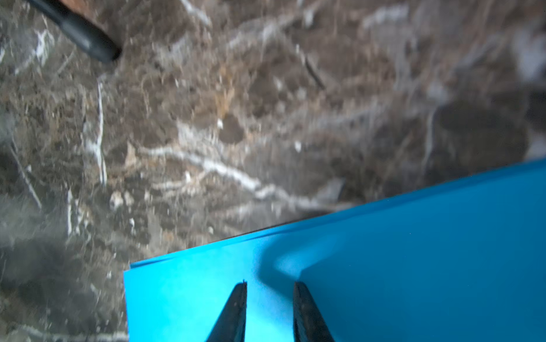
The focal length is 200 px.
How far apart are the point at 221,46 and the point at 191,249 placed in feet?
0.364

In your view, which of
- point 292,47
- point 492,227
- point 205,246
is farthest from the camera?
point 205,246

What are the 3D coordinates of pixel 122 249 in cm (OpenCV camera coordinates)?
(-11.5, 5.6, 14.5)

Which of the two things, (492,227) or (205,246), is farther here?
(205,246)

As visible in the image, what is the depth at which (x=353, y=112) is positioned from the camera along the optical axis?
3.39 inches

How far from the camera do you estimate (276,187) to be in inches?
3.91

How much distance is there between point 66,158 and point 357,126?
0.234 metres

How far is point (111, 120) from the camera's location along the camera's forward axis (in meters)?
0.144

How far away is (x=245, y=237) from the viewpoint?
0.106 metres

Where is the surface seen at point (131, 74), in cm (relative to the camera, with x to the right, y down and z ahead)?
(-9.8, -6.1, 13.5)

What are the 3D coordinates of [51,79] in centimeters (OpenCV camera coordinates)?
(-19.8, -7.6, 17.2)

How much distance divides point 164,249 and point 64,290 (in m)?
0.149

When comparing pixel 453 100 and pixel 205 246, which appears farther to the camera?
pixel 205 246

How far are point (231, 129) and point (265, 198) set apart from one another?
0.129 ft

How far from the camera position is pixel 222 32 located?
108 millimetres

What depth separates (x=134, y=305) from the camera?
14.2cm

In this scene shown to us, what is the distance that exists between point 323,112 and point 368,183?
3.5 centimetres

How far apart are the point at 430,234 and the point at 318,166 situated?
0.049m

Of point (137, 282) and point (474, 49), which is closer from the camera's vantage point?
point (474, 49)

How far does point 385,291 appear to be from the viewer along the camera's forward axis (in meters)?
0.082

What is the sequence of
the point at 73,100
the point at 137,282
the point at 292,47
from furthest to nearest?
1. the point at 73,100
2. the point at 137,282
3. the point at 292,47

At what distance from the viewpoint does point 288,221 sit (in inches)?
3.84

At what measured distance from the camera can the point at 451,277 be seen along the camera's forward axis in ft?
0.245
